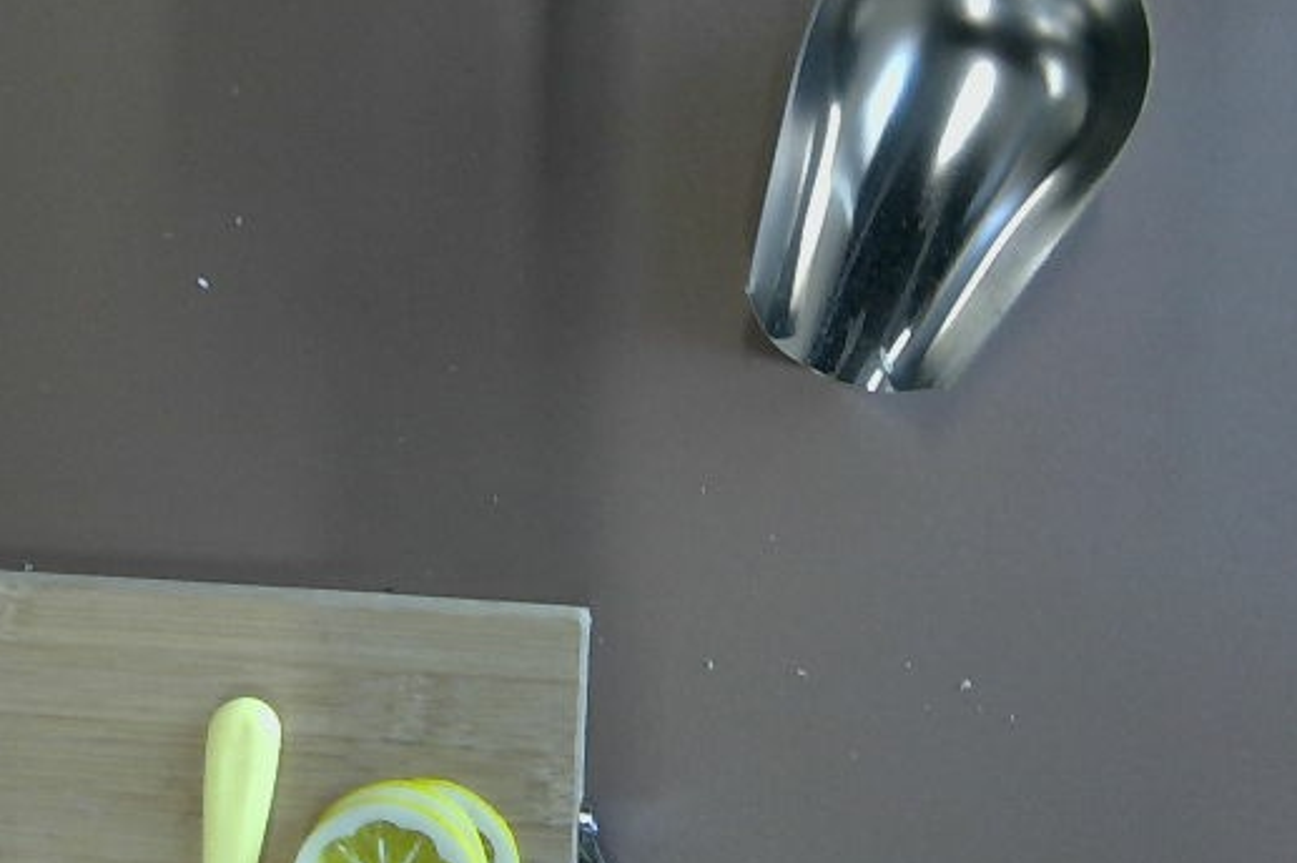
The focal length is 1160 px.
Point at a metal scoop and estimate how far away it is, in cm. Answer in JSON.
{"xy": [977, 51], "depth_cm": 34.7}
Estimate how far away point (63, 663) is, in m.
0.367
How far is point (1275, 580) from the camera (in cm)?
36.4
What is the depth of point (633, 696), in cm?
37.4
